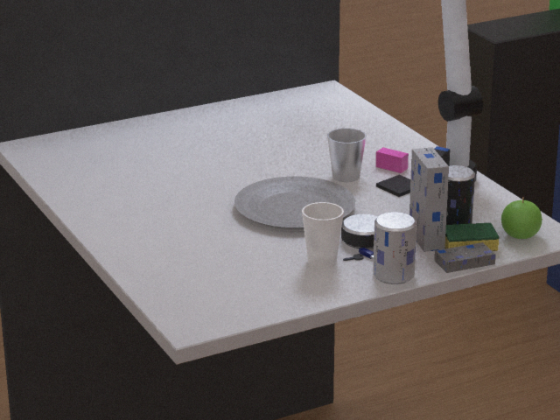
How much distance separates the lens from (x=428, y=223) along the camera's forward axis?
2.767 m

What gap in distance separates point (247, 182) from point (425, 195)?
46.7 cm

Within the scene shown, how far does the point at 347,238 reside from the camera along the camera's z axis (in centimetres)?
280.4

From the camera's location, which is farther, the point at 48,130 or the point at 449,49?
the point at 48,130

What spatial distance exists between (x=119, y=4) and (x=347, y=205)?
0.725m

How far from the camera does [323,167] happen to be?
10.305 ft

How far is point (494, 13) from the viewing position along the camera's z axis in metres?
6.991

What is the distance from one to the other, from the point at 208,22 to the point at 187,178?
46.3 cm

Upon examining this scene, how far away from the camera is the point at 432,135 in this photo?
223.21 inches

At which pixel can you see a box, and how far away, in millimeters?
[392,160], 3112 millimeters

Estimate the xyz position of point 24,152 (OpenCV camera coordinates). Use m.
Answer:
(-0.542, -0.122, 3.214)

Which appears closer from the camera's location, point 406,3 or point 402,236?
point 402,236

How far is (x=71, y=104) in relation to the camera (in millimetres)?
3308

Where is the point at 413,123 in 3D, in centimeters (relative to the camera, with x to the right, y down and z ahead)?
(50.9, -32.9, 577.2)

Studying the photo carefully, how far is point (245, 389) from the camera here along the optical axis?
3.846 meters

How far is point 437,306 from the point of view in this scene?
4476mm

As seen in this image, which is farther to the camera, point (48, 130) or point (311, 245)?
point (48, 130)

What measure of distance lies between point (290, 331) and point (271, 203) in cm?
45.8
